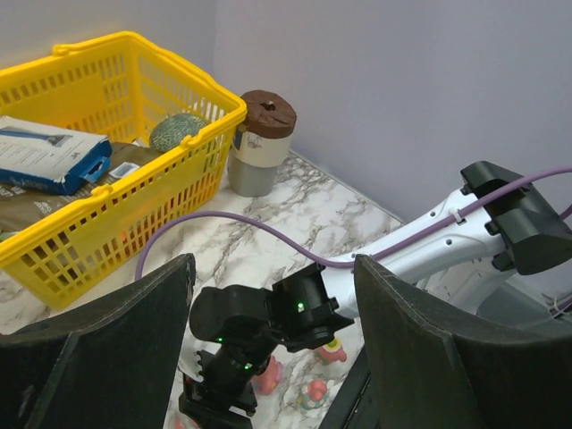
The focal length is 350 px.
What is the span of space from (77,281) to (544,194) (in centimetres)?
84.4

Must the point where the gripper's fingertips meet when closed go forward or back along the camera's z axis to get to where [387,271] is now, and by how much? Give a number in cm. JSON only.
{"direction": "back", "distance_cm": 3.1}

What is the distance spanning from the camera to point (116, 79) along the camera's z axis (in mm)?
713

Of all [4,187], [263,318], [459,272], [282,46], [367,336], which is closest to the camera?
[367,336]

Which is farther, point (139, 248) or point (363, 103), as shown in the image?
point (363, 103)

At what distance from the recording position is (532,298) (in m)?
0.791

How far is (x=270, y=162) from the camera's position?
28.11 inches

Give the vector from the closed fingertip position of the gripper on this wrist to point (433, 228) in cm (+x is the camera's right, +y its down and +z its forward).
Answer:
(14.8, -0.9, 19.2)

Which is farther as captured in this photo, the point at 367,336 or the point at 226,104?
the point at 226,104

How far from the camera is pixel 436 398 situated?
67 mm

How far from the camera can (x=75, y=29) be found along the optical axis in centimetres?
61.8

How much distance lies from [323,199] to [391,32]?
38.1 cm

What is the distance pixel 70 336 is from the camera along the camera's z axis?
0.225ft

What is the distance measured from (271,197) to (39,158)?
1.491ft

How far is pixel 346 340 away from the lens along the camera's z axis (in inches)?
25.47

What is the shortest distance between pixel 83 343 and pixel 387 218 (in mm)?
840

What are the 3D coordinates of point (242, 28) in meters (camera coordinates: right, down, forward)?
(-0.112, -0.468, 0.853)

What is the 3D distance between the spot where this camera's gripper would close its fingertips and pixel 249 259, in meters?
0.566

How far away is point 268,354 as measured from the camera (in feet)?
1.266

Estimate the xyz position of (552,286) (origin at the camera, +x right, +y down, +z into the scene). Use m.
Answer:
(0.593, 0.152, 0.776)

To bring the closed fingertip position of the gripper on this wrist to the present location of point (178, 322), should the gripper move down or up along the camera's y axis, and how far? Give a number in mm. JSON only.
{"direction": "down", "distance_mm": 19}

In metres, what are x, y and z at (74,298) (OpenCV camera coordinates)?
(-0.356, 0.134, 0.578)

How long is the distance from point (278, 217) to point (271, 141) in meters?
0.193

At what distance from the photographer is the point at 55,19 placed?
1.918 ft

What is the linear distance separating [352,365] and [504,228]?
0.409m

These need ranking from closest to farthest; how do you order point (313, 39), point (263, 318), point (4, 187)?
1. point (263, 318)
2. point (4, 187)
3. point (313, 39)
